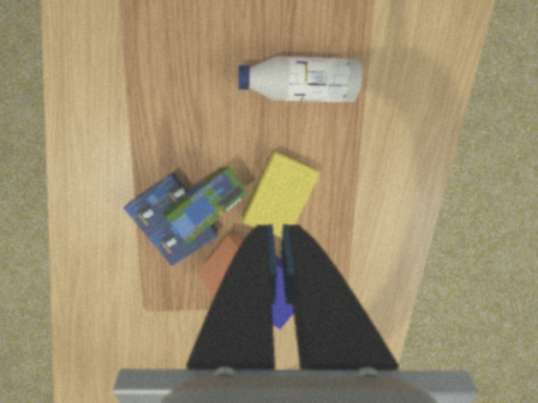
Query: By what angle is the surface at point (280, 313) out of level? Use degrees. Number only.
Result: 0
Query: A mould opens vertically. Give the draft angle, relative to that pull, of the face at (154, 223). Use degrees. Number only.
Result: 90
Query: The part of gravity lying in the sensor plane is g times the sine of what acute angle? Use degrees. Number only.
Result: 20
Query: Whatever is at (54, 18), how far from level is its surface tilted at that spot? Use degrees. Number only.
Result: 0
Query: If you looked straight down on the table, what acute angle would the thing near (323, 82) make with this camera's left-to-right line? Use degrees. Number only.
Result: 3
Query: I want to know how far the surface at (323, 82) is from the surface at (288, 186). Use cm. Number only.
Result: 14
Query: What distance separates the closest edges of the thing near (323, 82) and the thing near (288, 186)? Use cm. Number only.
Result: 7
